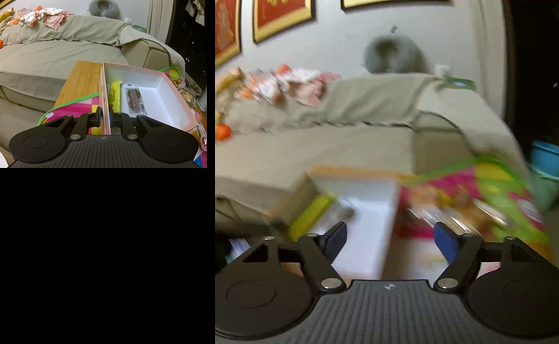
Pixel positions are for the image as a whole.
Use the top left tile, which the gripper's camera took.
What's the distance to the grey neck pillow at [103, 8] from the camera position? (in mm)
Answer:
Approximately 808 mm
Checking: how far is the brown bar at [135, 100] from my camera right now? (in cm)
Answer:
Approximately 22.9 cm
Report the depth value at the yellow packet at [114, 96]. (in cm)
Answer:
Approximately 21.7 cm
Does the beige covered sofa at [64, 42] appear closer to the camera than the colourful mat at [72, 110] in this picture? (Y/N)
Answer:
N
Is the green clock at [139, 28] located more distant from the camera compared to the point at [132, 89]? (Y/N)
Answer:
Y
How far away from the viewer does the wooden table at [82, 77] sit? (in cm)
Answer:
Approximately 29.6 cm
